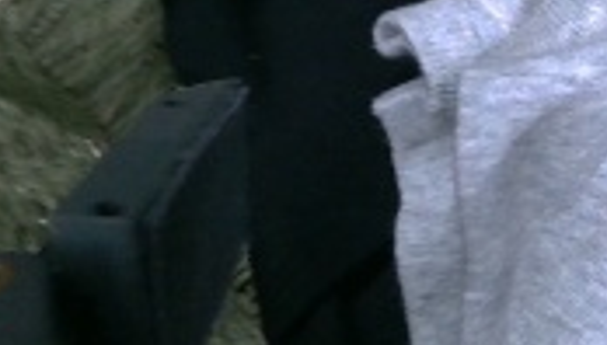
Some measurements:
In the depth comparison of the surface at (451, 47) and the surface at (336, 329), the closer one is the surface at (451, 47).
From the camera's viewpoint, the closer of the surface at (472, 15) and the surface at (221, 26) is the surface at (472, 15).
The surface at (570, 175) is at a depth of 154 mm.
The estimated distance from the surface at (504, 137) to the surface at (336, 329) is 62 mm.
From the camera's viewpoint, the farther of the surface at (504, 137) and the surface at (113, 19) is the surface at (113, 19).
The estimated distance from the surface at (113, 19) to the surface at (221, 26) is 43 mm.
